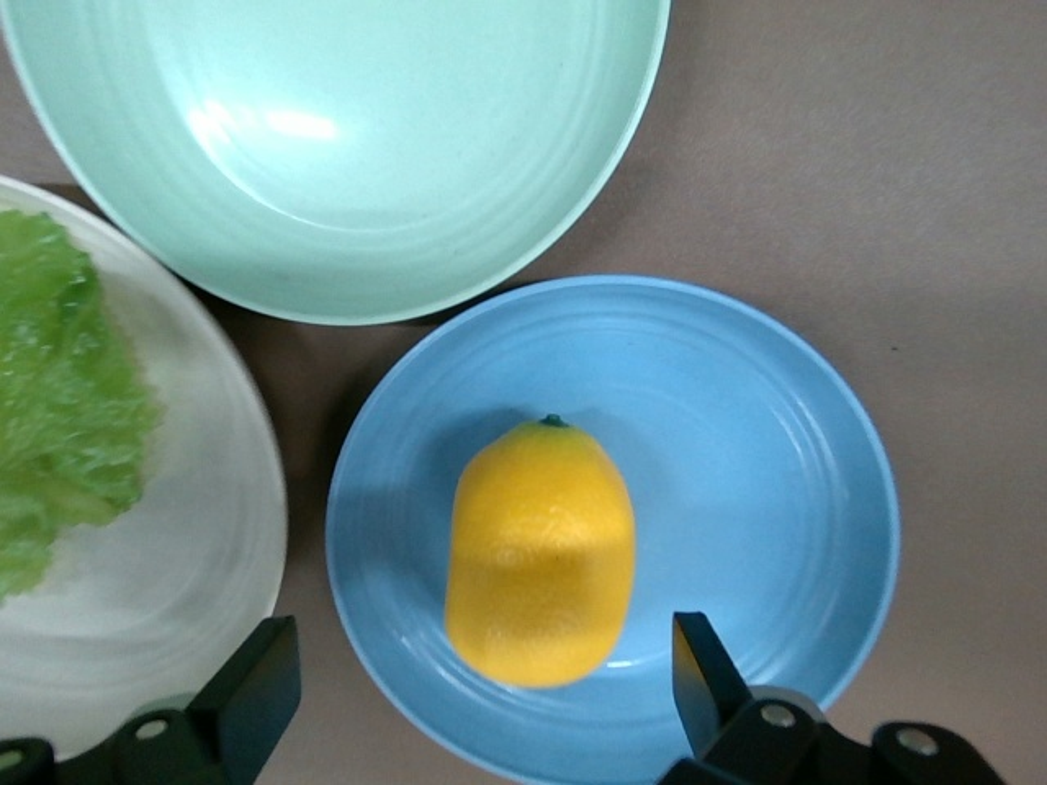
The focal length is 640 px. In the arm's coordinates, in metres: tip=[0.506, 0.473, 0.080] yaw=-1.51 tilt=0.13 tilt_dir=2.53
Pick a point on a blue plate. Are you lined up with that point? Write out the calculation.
Blue plate: pixel (746, 450)
Spot straight below the gripper: (494, 590)
Gap right in the image ≈ 0.084 m
Gap up in the image ≈ 0.025 m
Image right, in the arm's axes = (cos(yaw), sin(yaw)) = (cos(-1.51), sin(-1.51)) = (0.061, -0.998)
Image up, in the arm's axes = (-sin(yaw), cos(yaw)) = (0.998, 0.061)
Move = gap right × image right + gap up × image up = 0.084 × (0.061, -0.998) + 0.025 × (0.998, 0.061) = (0.030, -0.082) m
Goal = tip + move = (0.506, 0.473) + (0.030, -0.082) = (0.536, 0.391) m
Distance to move = √(0.030² + (-0.082)²) = 0.087 m
Lined up (within 0.02 m)? 0.087 ≥ 0.02, so no
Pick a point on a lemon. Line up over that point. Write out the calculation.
Lemon: pixel (543, 530)
Spot straight below the gripper: (494, 590)
Gap right in the image ≈ 0.014 m
Gap up in the image ≈ 0.016 m
Image right, in the arm's axes = (cos(yaw), sin(yaw)) = (cos(-1.51), sin(-1.51)) = (0.061, -0.998)
Image up, in the arm's axes = (-sin(yaw), cos(yaw)) = (0.998, 0.061)
Move = gap right × image right + gap up × image up = 0.014 × (0.061, -0.998) + 0.016 × (0.998, 0.061) = (0.017, -0.013) m
Goal = tip + move = (0.506, 0.473) + (0.017, -0.013) = (0.523, 0.460) m
Distance to move = √(0.017² + (-0.013)²) = 0.021 m
Lined up to begin with (within 0.02 m)? 0.021 ≥ 0.02, so no
